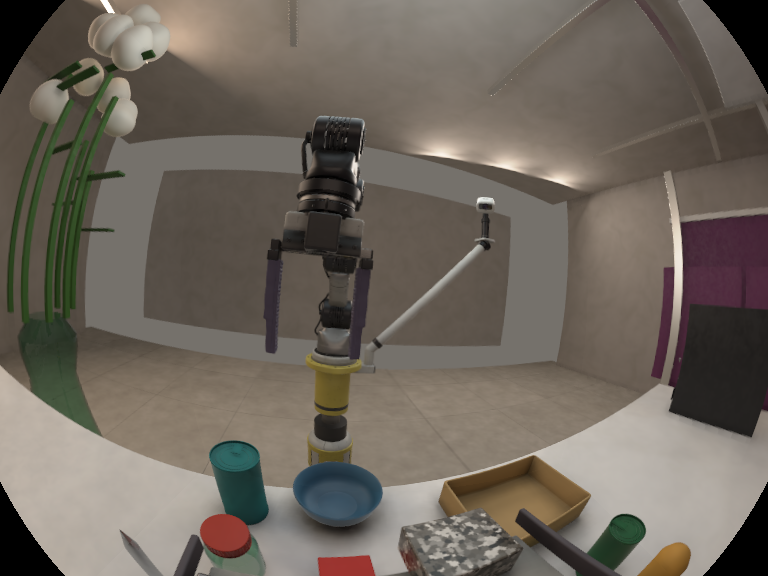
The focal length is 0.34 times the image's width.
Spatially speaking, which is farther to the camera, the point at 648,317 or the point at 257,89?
the point at 648,317

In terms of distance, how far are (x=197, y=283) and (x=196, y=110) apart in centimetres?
311.1

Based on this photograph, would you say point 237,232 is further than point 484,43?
Yes

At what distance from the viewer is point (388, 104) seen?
2.34m

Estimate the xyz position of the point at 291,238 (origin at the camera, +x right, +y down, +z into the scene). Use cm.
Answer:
(-9.2, -4.9, 24.3)

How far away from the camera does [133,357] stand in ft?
6.40

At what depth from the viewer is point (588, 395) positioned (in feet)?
7.81

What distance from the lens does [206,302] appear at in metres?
4.09

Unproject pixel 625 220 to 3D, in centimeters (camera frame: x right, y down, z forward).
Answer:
(371.7, -103.9, 266.0)

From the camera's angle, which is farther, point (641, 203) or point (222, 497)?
point (641, 203)

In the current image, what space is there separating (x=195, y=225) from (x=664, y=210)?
306.95 inches

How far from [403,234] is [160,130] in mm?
4738

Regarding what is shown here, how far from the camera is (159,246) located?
3.77 m

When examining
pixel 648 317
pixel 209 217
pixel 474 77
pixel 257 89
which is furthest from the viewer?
pixel 209 217

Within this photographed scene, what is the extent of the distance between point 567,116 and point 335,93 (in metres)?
2.48

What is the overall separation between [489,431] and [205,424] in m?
2.23

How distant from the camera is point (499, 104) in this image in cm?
201.0

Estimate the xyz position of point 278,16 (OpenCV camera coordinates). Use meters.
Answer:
(-0.808, -2.080, 1.070)

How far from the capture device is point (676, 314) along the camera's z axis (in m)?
1.17

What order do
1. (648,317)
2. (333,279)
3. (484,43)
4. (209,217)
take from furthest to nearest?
1. (209,217)
2. (648,317)
3. (484,43)
4. (333,279)

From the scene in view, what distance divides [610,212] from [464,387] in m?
3.62

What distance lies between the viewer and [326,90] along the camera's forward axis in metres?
2.12

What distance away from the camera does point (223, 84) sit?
5.836 feet
